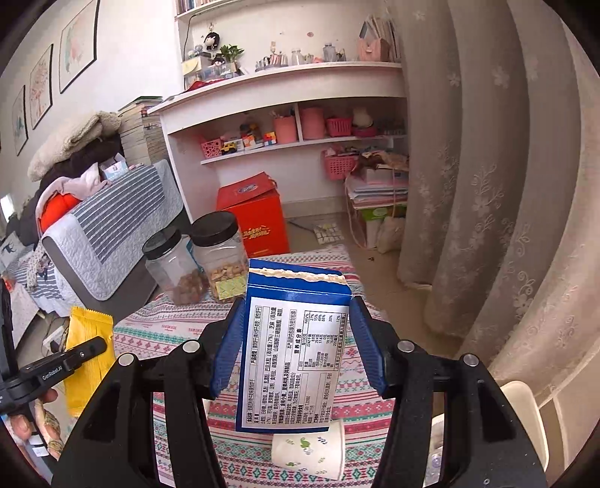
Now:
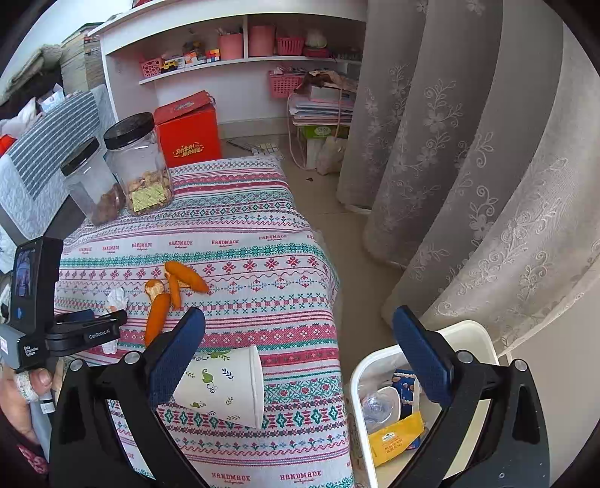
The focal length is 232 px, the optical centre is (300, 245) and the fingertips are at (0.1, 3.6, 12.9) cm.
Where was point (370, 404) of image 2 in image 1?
[434, 458]
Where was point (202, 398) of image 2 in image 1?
[298, 459]
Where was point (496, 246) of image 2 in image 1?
[533, 320]
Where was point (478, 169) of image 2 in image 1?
[518, 257]
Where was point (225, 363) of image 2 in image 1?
[321, 433]
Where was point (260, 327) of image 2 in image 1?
[343, 404]
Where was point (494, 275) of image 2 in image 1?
[531, 343]
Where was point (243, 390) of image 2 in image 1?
[333, 452]
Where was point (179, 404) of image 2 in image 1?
[274, 464]
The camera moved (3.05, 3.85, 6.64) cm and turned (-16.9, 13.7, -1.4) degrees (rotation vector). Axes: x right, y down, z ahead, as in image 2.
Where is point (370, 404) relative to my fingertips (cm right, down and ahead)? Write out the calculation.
In image 1: (434, 458)
Lens distortion: too large to triangulate
Depth by eye ≈ 26.2 cm
Right of the camera ≈ 9.9 cm
Down from the camera ≈ 22.6 cm
From the fingertips = (right, down, depth) − fingertips = (9.9, 22.6, 26.2) − (0.1, 3.6, 12.9) = (9.8, 19.0, 13.3) cm
If I closed now, would that point be between the fingertips? no
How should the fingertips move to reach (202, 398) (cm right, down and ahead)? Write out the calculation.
In image 1: (298, 459)
Lens distortion: too large to triangulate
Depth by eye ≈ 15.4 cm
Right of the camera ≈ -8.5 cm
Down from the camera ≈ 13.3 cm
From the fingertips = (right, down, depth) − fingertips = (-8.5, 13.3, 15.4) − (0.1, 3.6, 12.9) = (-8.6, 9.7, 2.5) cm
If I closed now, would that point be between the fingertips? no
